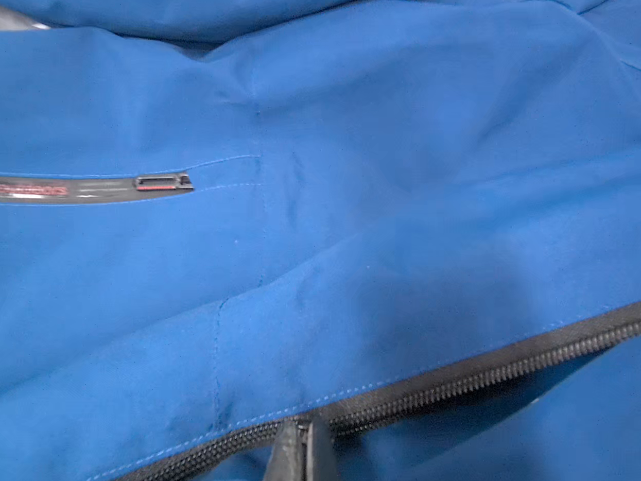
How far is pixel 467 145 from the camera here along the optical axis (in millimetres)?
163

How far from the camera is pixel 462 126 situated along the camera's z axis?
0.546 feet

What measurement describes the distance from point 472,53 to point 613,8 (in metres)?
0.14

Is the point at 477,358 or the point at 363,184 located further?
the point at 363,184

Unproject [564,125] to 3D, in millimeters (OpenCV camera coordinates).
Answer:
(114, -50, 170)

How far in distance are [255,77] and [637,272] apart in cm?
16.2

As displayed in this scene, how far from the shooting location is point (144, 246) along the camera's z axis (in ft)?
0.42

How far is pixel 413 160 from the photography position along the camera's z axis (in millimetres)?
160

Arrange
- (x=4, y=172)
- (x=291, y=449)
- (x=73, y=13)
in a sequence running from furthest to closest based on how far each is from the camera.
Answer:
(x=73, y=13)
(x=4, y=172)
(x=291, y=449)

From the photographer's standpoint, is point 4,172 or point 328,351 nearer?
point 328,351

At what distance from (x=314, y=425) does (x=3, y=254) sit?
0.13m

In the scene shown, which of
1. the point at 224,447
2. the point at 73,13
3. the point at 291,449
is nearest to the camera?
the point at 291,449

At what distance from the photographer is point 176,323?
114 mm

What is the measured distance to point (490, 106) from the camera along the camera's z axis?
0.558 feet

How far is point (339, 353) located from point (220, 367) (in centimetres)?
4.0

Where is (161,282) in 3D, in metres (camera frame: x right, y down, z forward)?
(-0.059, 0.015, 0.124)

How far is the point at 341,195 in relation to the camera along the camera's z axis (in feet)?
0.48

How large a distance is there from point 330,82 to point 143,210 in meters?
0.10

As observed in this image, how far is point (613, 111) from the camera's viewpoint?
6.84 inches

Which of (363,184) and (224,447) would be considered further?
(363,184)

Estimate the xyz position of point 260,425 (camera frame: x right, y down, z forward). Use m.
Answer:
(-0.019, 0.055, 0.108)

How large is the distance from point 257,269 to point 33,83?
0.429ft

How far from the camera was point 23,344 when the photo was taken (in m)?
0.11
